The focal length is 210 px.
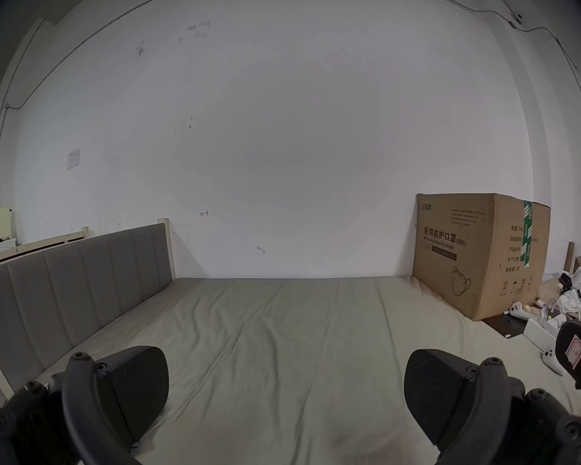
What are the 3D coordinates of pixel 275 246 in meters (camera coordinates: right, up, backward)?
(-0.085, -0.078, -1.204)

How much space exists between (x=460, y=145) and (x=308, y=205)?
113.0 centimetres

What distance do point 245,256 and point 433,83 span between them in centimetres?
169.9

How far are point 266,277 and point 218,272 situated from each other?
30.0cm

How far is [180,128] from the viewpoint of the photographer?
1.13 m

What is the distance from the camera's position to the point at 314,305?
85.2cm

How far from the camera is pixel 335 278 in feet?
3.88

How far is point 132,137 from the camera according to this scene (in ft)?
3.73

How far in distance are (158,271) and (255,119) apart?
1.02 metres

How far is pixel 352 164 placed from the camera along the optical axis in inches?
44.23

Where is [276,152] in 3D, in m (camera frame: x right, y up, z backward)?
(-0.076, 0.444, -1.132)

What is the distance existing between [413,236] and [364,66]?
3.629 ft

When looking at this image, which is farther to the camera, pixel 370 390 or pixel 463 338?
pixel 463 338

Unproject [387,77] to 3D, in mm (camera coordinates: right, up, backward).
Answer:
(602, 984, -1023)

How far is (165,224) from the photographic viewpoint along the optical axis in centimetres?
118.3

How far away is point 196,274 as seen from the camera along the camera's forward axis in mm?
1249

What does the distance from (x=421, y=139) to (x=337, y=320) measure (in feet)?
3.76

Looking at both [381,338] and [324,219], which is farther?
[324,219]

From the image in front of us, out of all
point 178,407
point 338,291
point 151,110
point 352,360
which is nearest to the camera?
point 178,407

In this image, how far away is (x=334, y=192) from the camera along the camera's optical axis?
1.15 m

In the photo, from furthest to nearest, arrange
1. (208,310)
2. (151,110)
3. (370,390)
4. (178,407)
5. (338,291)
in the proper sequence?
1. (151,110)
2. (338,291)
3. (208,310)
4. (370,390)
5. (178,407)

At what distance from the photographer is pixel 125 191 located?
3.899ft
